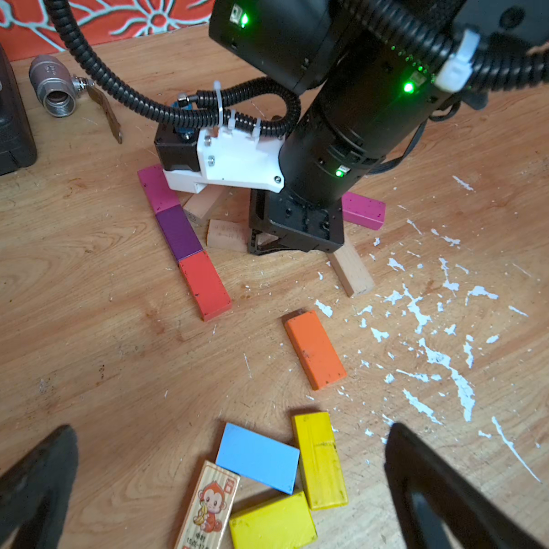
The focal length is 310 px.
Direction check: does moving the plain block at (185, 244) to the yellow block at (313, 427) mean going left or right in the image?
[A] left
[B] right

B

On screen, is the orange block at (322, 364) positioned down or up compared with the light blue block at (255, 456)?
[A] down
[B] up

B

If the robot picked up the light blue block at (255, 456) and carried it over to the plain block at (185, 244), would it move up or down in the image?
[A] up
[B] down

A

